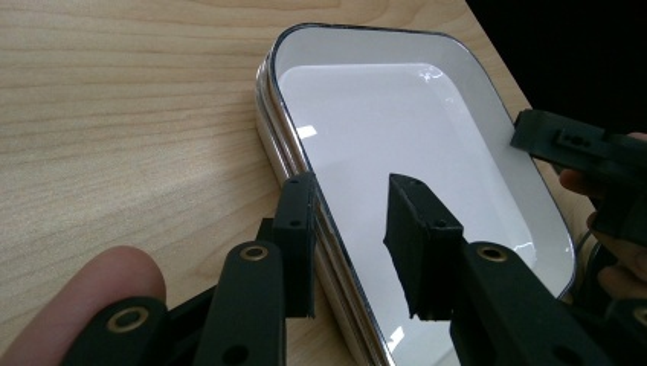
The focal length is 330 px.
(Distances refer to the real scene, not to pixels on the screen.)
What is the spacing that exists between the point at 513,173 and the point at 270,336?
0.207 metres

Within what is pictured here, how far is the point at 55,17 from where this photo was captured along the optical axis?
0.375 ft

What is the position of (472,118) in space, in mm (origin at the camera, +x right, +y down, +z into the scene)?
(96, -42, 214)

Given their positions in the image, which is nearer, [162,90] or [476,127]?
[162,90]

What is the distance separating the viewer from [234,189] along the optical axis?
12.7 cm

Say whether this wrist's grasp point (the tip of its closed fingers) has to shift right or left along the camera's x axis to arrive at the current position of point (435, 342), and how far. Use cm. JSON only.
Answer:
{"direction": "right", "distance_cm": 3.7}

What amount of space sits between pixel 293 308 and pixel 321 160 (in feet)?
0.268

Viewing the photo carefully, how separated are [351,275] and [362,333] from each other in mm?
19

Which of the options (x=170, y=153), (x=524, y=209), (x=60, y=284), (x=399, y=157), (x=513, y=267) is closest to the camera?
(x=513, y=267)

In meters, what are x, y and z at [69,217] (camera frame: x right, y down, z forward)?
(-0.074, 0.010, 0.096)

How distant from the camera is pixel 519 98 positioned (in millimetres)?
324

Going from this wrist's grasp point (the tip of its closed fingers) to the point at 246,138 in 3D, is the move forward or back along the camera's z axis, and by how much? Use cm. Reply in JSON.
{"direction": "forward", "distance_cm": 2.5}

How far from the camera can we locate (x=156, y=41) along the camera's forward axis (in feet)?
0.433

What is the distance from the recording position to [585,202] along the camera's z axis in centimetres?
31.1

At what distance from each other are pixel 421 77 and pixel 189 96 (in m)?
0.141

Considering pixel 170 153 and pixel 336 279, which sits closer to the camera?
pixel 336 279

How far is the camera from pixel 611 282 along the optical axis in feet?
0.657

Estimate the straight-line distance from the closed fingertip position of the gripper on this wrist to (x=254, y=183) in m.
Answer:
0.042

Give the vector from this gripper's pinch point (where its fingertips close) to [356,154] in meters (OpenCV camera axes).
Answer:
(0.006, -0.021, 0.049)

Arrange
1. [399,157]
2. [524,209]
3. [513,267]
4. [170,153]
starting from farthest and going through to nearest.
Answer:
[524,209] → [399,157] → [170,153] → [513,267]

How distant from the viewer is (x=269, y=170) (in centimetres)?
13.9

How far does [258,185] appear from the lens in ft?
0.437

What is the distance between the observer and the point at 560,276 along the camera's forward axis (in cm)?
18.5

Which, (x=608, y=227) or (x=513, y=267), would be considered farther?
(x=608, y=227)

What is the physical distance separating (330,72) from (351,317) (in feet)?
0.401

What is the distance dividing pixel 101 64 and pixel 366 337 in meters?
0.128

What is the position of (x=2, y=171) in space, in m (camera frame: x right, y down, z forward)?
(-0.089, -0.003, 0.091)
